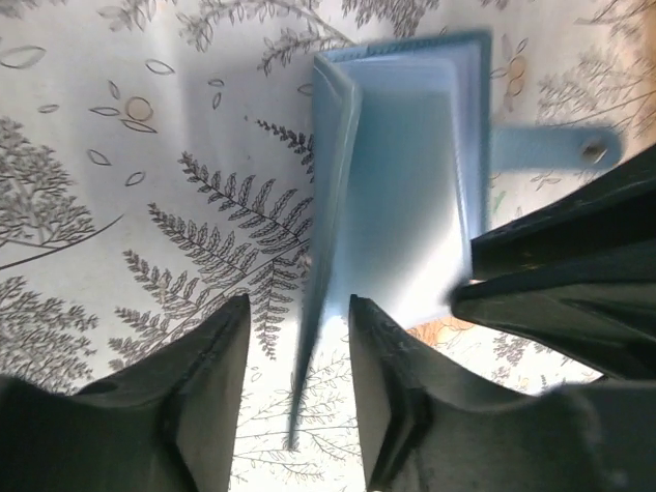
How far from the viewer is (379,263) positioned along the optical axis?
17.3 centimetres

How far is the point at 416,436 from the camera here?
0.207 ft

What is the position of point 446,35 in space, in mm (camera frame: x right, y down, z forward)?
(47, -84, 180)

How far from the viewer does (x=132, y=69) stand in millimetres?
130

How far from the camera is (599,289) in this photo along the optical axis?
127 millimetres

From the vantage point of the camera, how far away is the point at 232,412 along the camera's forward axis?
11.1cm

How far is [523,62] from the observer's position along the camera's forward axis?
0.20 metres

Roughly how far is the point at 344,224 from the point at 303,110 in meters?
0.04

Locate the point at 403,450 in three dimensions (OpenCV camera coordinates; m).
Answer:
(0.012, 0.032, 0.071)

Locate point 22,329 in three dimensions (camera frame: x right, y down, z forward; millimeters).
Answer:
(-98, 27, 136)

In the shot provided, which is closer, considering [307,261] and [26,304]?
[26,304]

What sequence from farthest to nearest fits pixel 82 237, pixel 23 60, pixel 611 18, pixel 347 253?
pixel 611 18 > pixel 347 253 > pixel 82 237 > pixel 23 60

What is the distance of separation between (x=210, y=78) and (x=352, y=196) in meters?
0.06

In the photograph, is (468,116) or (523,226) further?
(468,116)

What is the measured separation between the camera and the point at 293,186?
0.17 meters

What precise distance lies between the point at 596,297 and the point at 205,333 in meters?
0.11

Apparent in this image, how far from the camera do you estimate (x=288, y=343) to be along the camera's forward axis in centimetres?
18.9

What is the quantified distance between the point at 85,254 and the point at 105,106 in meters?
0.05

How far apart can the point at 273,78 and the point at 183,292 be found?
0.08 meters

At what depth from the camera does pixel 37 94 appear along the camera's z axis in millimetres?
121

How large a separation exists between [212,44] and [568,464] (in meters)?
0.14

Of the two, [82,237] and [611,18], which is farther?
[611,18]

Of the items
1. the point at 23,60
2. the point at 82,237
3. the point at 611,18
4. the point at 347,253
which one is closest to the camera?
the point at 23,60
